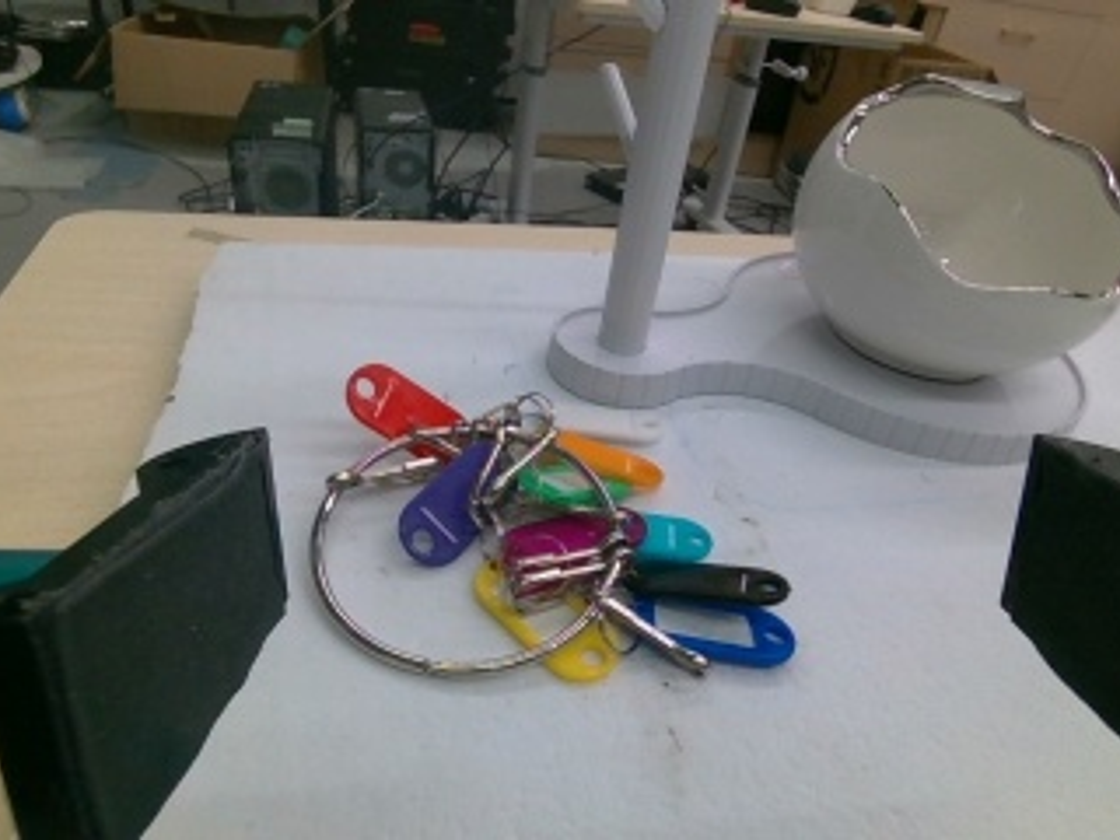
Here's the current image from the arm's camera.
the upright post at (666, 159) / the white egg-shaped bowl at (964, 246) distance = 19cm
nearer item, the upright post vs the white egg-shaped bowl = The upright post
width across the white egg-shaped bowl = 13cm
